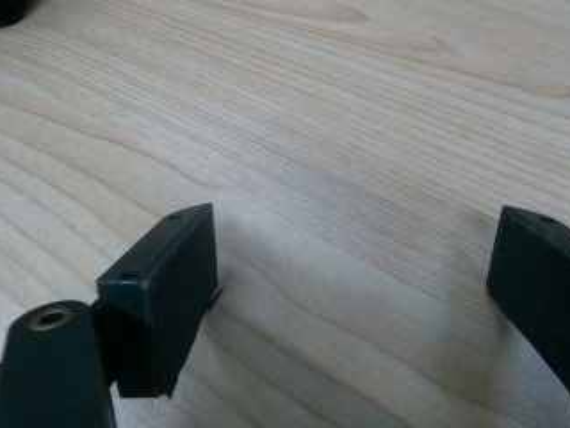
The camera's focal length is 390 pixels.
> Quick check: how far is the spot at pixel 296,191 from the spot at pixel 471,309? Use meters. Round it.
0.06 m.
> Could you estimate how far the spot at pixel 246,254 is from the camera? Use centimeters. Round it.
11 cm.
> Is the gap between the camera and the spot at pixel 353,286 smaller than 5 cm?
Nope.
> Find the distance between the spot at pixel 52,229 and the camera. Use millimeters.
117 mm.
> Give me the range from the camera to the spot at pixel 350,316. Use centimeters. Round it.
10 cm.
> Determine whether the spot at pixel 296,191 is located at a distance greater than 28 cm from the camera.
Nope.
